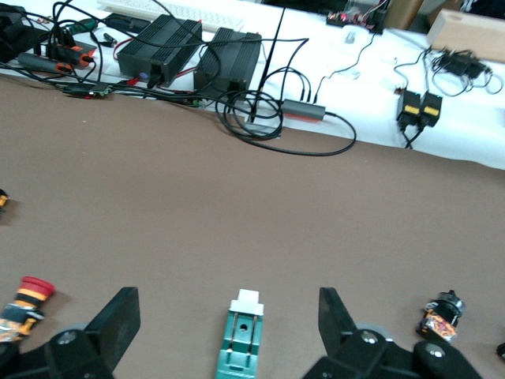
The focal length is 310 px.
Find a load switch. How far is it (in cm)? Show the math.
Location: (243, 340)
Edge pixels: (224, 333), (260, 338)
Size in the image = sqrt((260 - 224)^2 + (338 - 333)^2) = 36 px
Actual size ≈ 4.0 cm
Distance = focal length * actual size / size in the image = 310 * 4.0 / 36 = 34.4 cm
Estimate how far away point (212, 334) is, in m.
0.378
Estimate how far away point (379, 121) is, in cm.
71.6
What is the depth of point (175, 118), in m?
0.629
